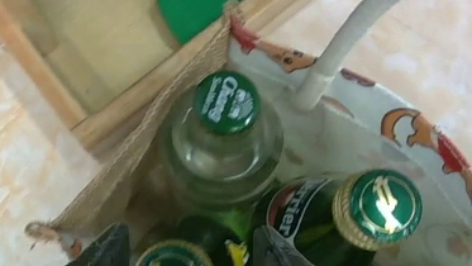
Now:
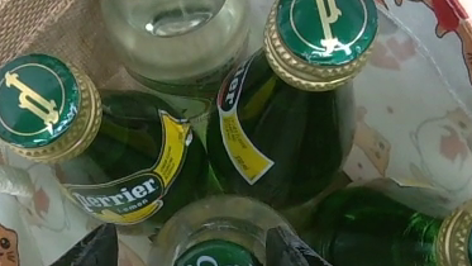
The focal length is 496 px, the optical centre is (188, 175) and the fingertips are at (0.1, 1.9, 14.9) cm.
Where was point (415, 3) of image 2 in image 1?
[425, 147]
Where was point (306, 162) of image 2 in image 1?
out of view
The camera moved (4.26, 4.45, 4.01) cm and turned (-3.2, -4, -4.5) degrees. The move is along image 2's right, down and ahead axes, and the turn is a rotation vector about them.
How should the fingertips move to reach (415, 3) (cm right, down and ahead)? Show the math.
In image 1: (425, 147)
Lens distortion: small
With the camera's turn undone = (425, 147) rotated by (3.2, 4, 4.5) degrees = (473, 138)
Parallax in y = 138 - 3 = 135 px
Pixels from centre = 138 - 175 = -37 px
Depth = (focal length * move down - pixels from centre * move ahead) / parallax = (496 * 4.45 - (-37) * 4.01) / 135 = (2207.2 - (-148.37)) / 135 = 2355.57 / 135 = 17.4 cm
Right of the camera = (x - centre x) * depth / focal length = (415 - 188) * 17.4 / 496 = 8.0 cm
Down from the camera = (y - centre y) * depth / focal length = (3 - 175) * 17.4 / 496 = -6.0 cm
From the fingertips = (right, down, depth) - fingertips = (8.0, -6.0, 17.4) - (0.1, 1.9, 14.9) = (7.9, -7.9, 2.5) cm
Between the fingers? no
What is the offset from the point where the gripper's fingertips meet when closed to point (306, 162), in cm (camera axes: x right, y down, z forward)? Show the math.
In image 1: out of view, so can't triangulate
Estimated depth: about 19.2 cm
Right of the camera = (x - centre x) * depth / focal length = (306 - 188) * 19.2 / 496 = 4.6 cm
Down from the camera = (y - centre y) * depth / focal length = (162 - 175) * 19.2 / 496 = -0.5 cm
From the fingertips = (right, down, depth) - fingertips = (4.6, -0.5, 19.2) - (0.1, 1.9, 14.9) = (4.5, -2.4, 4.3) cm
Between the fingers? no
